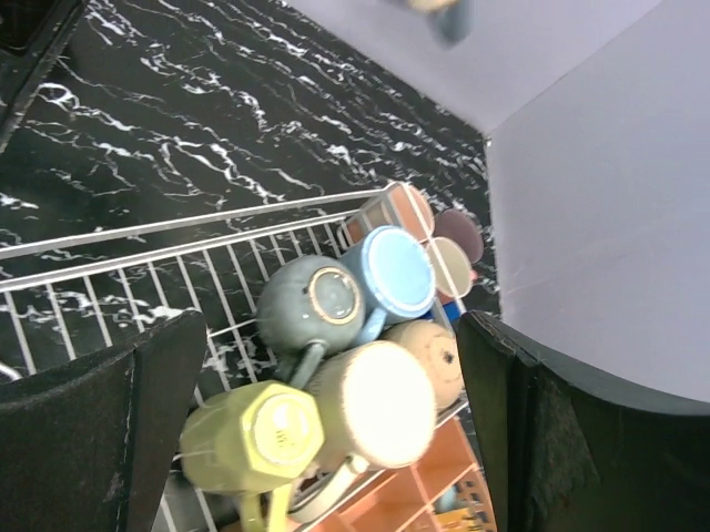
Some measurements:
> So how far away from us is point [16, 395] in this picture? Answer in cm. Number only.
7.7
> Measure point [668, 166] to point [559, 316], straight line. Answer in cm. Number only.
26.6
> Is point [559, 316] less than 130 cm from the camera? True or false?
true
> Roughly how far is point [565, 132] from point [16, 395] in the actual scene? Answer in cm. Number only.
89.3
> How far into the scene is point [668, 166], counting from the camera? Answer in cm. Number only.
62.7
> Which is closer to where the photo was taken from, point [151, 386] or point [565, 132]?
point [151, 386]
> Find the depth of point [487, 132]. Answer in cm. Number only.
96.9
